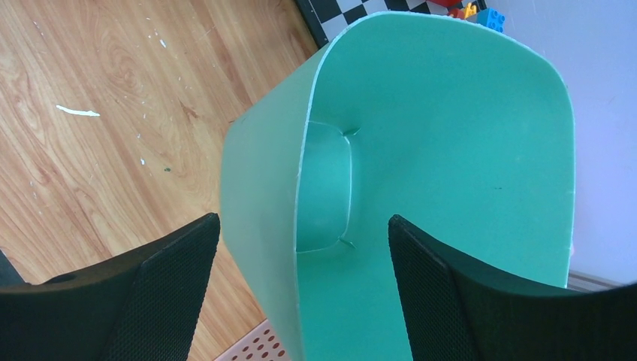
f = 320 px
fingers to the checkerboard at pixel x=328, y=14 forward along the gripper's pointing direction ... 33.1 cm.
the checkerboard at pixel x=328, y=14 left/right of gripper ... Right.
